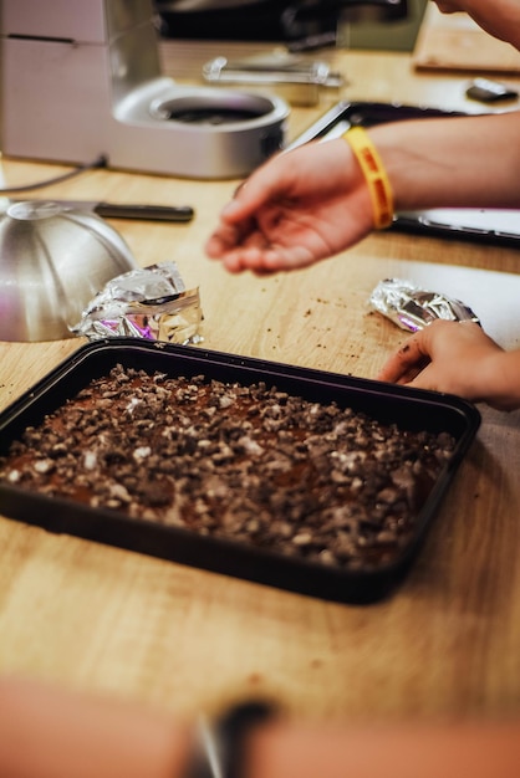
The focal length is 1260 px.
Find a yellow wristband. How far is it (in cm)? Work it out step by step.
Position in the image: (372, 175)
Endpoints: (356, 127), (388, 225)
Apparent size = √((388 − 356)² + (225 − 127)²) = 103 px
Physical size ≈ 7.3 cm
Distance from the camera = focal length × physical size / apparent size = 1260 × 7.3 / 103 = 89.3 cm
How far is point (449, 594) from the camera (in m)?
0.791
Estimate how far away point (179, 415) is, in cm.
91.2
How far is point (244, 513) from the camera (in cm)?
80.7
